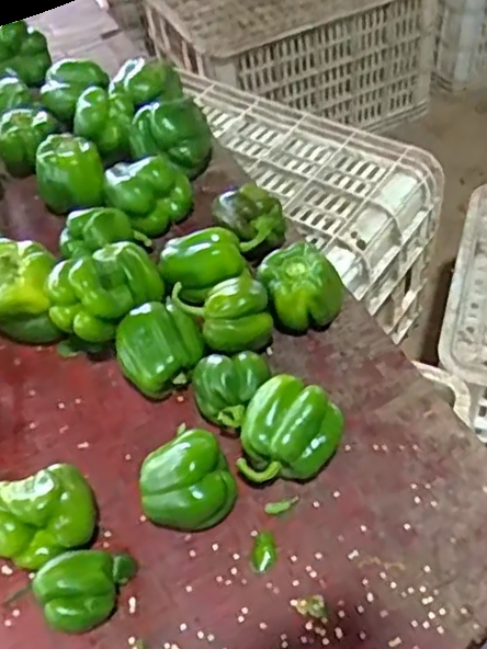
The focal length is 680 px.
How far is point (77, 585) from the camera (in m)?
0.495
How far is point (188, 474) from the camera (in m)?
0.536
